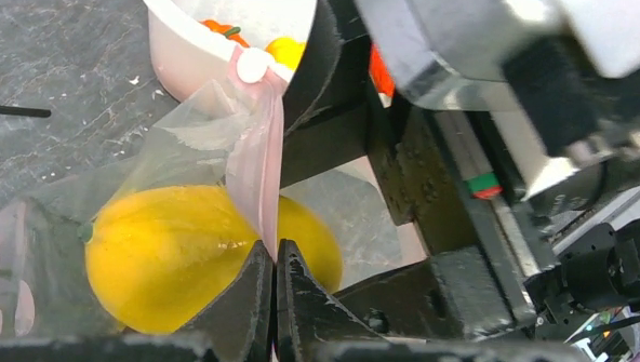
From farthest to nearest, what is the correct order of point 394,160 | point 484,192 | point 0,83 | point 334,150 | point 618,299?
1. point 618,299
2. point 0,83
3. point 334,150
4. point 394,160
5. point 484,192

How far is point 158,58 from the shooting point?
1.282 ft

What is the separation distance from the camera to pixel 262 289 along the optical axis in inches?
3.97

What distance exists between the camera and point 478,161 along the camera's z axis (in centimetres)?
12.2

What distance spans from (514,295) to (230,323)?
0.068 metres

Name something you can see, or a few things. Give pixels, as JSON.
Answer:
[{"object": "pink zipper", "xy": [257, 164]}]

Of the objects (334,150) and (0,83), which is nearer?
(334,150)

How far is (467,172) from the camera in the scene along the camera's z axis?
12.2 centimetres

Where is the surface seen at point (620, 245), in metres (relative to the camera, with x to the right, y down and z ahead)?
(0.285, 0.062, 0.466)

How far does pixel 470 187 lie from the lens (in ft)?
0.397

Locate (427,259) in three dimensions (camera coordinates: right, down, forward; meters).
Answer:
(0.027, 0.020, 0.119)

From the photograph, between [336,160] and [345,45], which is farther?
[336,160]

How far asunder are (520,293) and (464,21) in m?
0.067

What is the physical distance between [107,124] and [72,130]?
0.030m

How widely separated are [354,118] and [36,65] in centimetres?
36.2

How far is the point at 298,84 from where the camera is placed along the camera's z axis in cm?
16.2

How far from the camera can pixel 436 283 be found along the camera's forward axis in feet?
0.379

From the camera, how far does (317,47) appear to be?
5.75 inches
